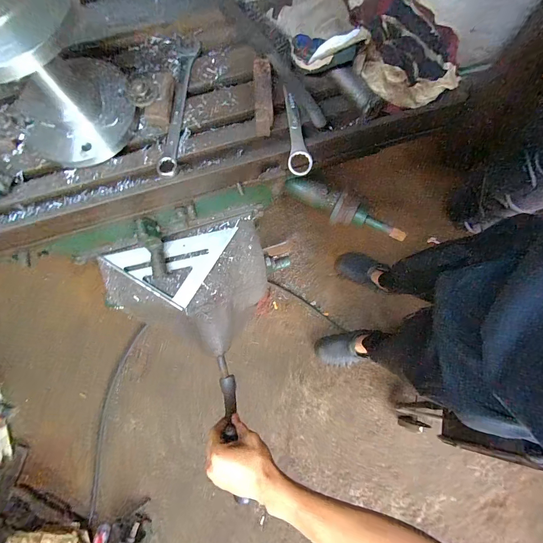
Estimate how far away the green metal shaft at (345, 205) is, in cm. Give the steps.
Edges: (284, 186), (406, 234)
Physical size across the view ≈ 22.2 cm
Size in the image = √((406 - 284)² + (234 - 186)²) = 131 px
Focal length ≈ 320 px
Distance from the camera = focal length · physical size / size in the image = 320 · 22.2 / 131 = 54.2 cm
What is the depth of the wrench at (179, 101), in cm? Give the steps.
Edges: (191, 42), (164, 177)
Physical size across the view ≈ 19.8 cm
Size in the image = √((191 - 164)² + (177 - 42)²) = 138 px
Distance from the camera = focal length · physical size / size in the image = 320 · 19.8 / 138 = 45.9 cm
